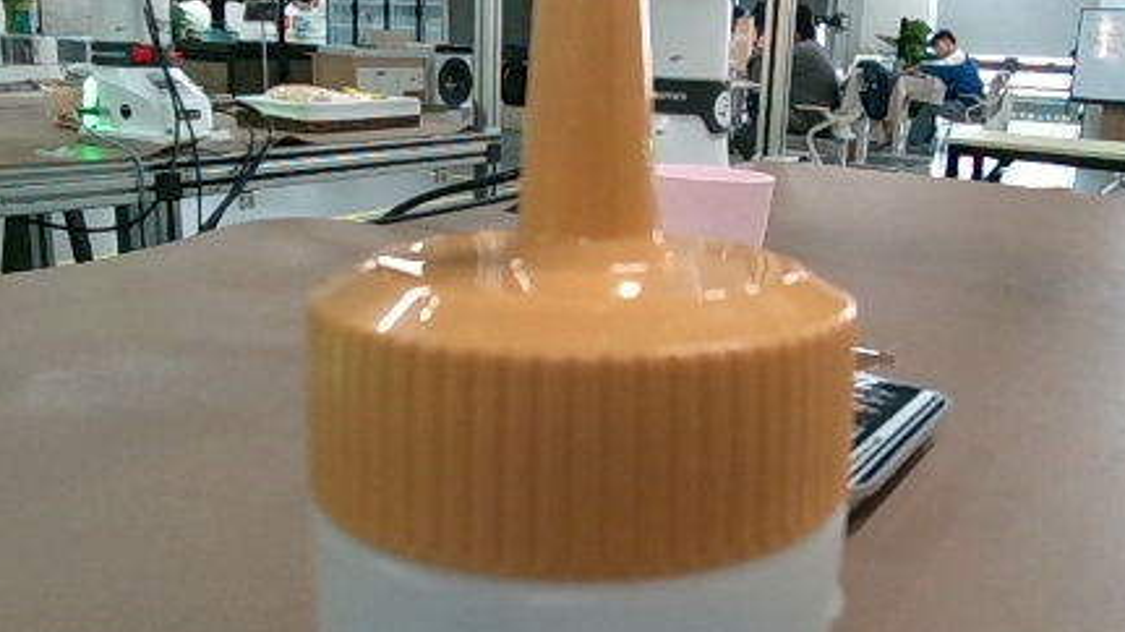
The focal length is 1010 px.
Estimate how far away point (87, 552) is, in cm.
34.9
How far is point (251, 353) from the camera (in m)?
0.57
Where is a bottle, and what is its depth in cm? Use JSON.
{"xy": [580, 416], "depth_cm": 7.6}
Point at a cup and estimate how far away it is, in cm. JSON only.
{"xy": [721, 202], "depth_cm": 47.1}
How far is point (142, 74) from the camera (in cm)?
151.2
